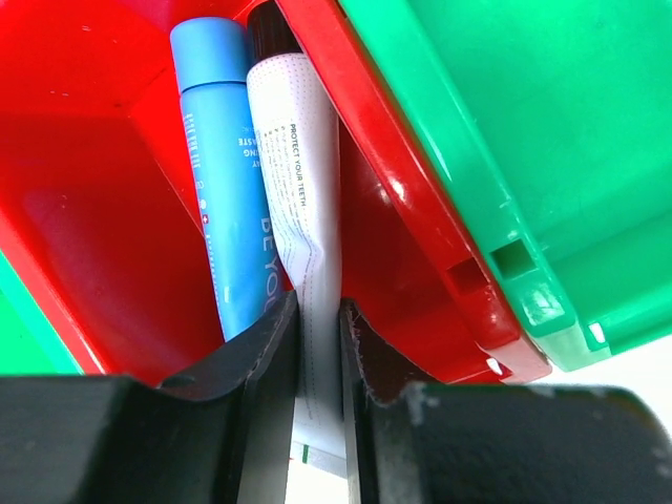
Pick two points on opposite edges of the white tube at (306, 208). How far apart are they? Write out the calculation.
Physical size: about 12.5 cm
Opposite edges: (286, 53), (338, 456)
Size in pixels = sqrt((338 - 286)^2 + (456 - 53)^2) = 406 px
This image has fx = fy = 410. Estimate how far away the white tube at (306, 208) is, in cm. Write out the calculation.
Distance = focal length * physical size / size in pixels = 410 * 12.5 / 406 = 12.6 cm
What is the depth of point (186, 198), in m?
0.188
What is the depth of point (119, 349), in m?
0.133
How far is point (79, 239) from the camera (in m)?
0.138
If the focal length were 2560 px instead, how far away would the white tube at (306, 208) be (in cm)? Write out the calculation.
Distance = focal length * physical size / size in pixels = 2560 * 12.5 / 406 = 78.8 cm
